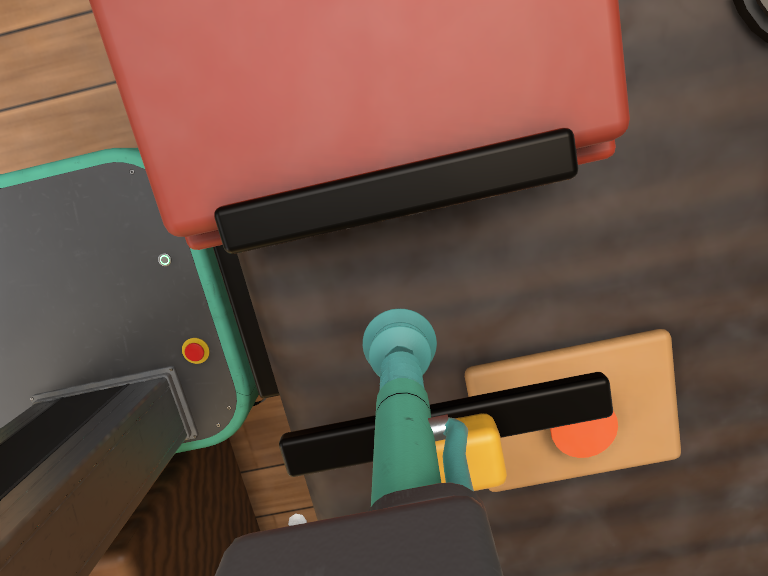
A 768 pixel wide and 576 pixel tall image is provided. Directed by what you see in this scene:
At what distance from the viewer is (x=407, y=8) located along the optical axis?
215 mm

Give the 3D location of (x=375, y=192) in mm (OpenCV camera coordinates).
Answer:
(-4, -41, 223)

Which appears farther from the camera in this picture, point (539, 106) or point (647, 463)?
point (647, 463)

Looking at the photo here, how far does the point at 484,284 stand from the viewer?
0.346m

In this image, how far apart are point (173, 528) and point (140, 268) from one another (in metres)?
0.461

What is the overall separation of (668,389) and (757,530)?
0.153m

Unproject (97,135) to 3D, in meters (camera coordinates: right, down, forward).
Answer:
(-0.586, -0.312, 1.059)

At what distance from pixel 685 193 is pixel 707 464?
0.661ft

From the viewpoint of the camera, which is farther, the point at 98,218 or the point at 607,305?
the point at 98,218

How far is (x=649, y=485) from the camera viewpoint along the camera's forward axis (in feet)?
1.262

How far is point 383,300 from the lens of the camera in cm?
35.0

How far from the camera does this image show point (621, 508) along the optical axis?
39.0 centimetres

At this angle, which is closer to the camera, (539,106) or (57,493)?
(539,106)

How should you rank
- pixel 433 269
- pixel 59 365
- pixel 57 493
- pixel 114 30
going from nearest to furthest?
pixel 114 30 → pixel 433 269 → pixel 57 493 → pixel 59 365

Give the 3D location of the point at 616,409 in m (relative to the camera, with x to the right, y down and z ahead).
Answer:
(0.160, 0.084, 0.356)

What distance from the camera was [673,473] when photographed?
38.2 cm

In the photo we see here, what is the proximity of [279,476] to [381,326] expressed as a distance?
1.156 m

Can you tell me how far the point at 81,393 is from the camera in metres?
0.901

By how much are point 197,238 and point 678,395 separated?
33.6 cm

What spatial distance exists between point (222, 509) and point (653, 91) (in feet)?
3.663

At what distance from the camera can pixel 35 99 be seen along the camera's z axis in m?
1.042

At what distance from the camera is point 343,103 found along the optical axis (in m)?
0.225

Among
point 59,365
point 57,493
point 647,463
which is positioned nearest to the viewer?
point 647,463
